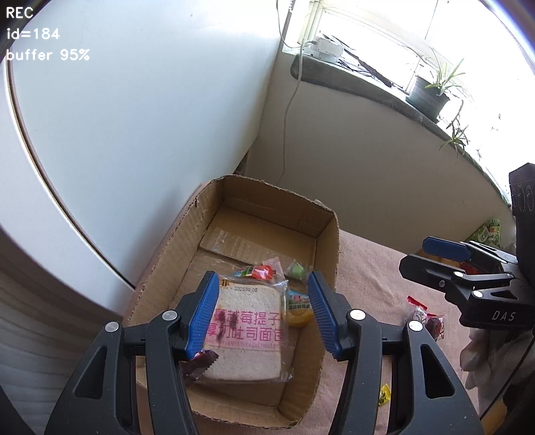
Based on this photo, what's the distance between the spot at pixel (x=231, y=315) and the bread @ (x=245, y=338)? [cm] 2.6 cm.
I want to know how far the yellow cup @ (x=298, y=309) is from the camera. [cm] 21.7 cm.
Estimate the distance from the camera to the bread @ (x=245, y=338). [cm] 16.9 cm.
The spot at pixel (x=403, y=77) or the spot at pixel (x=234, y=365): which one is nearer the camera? The spot at pixel (x=234, y=365).
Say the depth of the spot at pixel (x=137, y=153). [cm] 15.3 cm.
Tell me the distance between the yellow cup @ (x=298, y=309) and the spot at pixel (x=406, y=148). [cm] 63.9 cm.
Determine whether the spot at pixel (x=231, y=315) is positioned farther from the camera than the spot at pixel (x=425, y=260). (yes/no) Yes.
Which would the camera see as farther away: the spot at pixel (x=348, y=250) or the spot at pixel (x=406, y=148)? The spot at pixel (x=406, y=148).
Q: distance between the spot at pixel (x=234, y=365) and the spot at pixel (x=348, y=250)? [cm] 23.6 cm.
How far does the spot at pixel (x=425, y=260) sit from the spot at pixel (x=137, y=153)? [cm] 25.0 cm.
